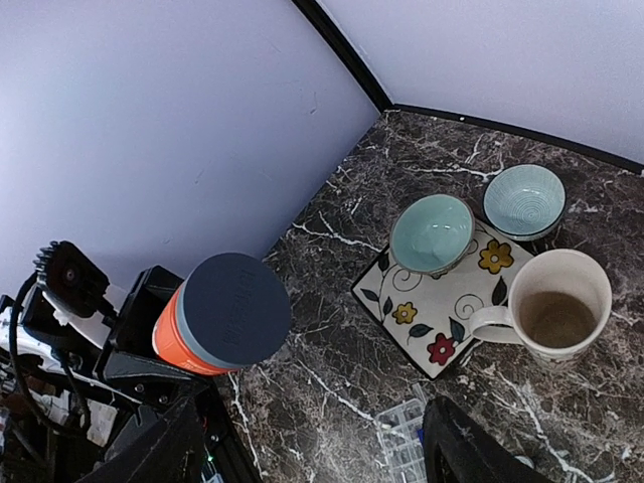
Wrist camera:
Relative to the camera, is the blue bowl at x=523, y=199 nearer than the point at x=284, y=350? yes
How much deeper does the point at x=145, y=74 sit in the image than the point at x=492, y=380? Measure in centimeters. 18.4 cm
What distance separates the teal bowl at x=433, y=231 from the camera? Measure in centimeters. 46.4 cm
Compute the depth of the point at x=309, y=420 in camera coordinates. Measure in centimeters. 47.2 cm
